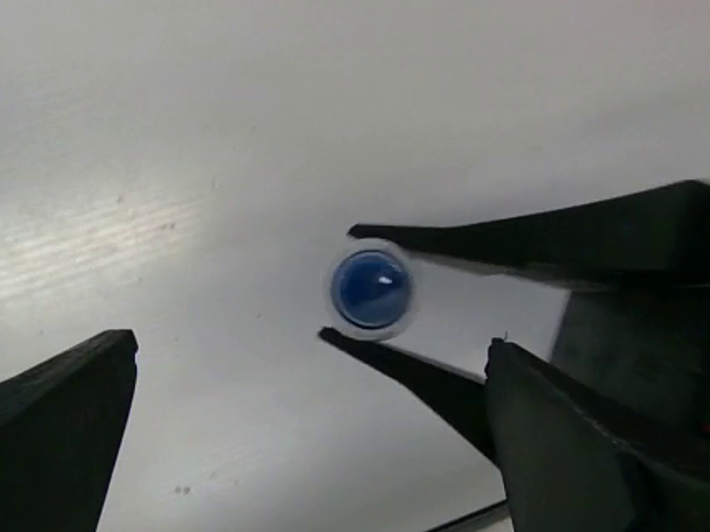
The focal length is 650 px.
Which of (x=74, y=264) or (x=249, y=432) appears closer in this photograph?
(x=74, y=264)

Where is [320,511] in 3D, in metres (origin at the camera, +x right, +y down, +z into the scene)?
(-0.022, 0.157, 0.409)

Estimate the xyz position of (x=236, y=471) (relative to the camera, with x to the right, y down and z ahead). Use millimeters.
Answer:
(-74, 128, 395)

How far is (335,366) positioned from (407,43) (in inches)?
8.12

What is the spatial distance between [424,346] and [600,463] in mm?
334

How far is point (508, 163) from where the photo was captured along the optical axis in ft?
1.392

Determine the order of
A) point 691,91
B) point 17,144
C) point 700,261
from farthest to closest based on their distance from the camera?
point 691,91, point 17,144, point 700,261

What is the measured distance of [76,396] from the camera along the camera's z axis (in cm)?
11.5

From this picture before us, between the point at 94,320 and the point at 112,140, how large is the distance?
10.5 cm

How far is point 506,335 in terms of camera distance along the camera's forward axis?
0.430 m

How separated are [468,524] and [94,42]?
1.251 feet

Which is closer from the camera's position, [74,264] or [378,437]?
[74,264]

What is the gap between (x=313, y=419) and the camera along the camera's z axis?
0.404 metres

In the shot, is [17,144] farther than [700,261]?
Yes

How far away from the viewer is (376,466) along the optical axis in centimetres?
41.5

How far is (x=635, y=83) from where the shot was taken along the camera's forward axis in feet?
1.448

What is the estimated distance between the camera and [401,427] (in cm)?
41.7

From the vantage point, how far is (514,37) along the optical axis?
0.421 m

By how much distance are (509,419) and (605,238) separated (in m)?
0.057

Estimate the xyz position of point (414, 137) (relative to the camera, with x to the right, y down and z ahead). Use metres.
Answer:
(0.037, -0.080, 0.409)

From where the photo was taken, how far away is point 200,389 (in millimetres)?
388

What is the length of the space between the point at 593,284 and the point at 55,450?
0.153 m

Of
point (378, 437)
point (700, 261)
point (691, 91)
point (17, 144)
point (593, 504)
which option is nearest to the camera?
point (593, 504)
